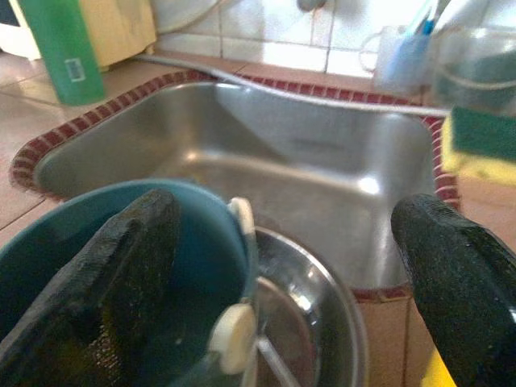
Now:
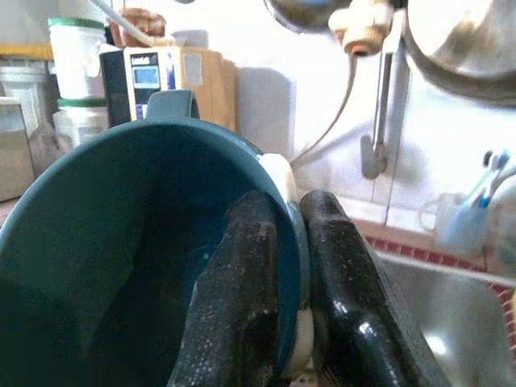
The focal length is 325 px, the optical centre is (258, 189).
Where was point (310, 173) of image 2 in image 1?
[240, 16]
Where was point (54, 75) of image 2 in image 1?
out of view
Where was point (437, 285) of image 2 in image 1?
[373, 126]
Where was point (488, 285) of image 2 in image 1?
[422, 119]
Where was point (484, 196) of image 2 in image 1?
[428, 19]
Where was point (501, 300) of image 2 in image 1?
[432, 131]
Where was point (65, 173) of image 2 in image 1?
on the gripper
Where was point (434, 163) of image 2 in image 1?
out of view
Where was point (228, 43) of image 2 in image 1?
out of view
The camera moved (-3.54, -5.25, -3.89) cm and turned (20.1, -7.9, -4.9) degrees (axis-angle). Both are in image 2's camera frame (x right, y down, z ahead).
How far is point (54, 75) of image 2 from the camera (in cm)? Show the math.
In image 1: out of view, so can't triangulate
Depth ≈ 82.5 cm
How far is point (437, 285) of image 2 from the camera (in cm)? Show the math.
In image 1: (373, 126)
Lens distortion: small
With the camera's turn undone = (373, 126) rotated by (-20.1, 7.9, 4.9) degrees = (427, 254)
Parallax in y = 254 - 285 = -31 px
Pixels from centre = 254 - 189 = 65 px
Depth = (focal length · move down - pixels from centre · move ahead) / parallax = (325 · (-5.25) - 65 · (-3.89)) / (-31) = (-1706.25 - (-252.85)) / (-31) = -1453.4 / (-31) = 46.9 cm
